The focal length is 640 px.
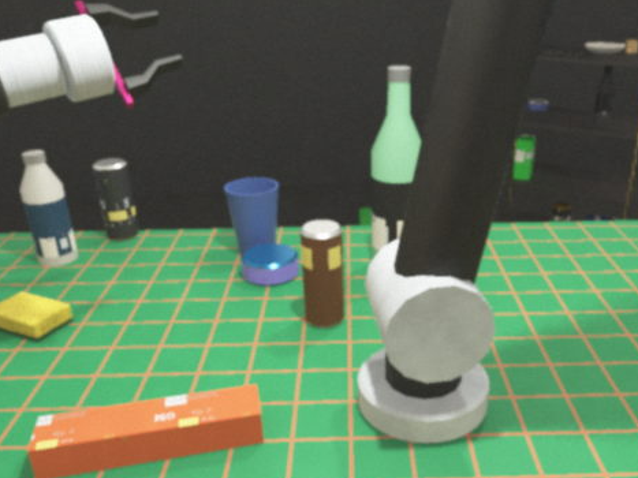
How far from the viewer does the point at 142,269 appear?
1015 mm

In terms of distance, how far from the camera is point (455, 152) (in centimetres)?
53.5

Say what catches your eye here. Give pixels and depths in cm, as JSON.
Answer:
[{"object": "sponge", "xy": [29, 317], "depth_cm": 83.7}, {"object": "cup", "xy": [253, 211], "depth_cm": 98.9}, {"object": "box", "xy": [145, 432], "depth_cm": 60.6}, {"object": "bottle", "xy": [47, 212], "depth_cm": 100.6}]

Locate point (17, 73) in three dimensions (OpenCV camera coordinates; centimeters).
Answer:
(-26.9, -14.8, 59.7)

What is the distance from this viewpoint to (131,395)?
720 millimetres

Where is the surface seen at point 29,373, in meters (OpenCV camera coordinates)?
(-0.340, 0.159, 0.769)

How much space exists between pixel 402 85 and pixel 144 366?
1.613ft

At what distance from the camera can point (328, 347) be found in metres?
0.788

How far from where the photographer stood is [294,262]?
0.951 m

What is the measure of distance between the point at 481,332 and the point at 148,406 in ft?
1.103

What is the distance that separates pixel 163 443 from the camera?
0.614 m

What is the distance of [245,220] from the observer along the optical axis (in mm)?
999

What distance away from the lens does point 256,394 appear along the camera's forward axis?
64.9cm
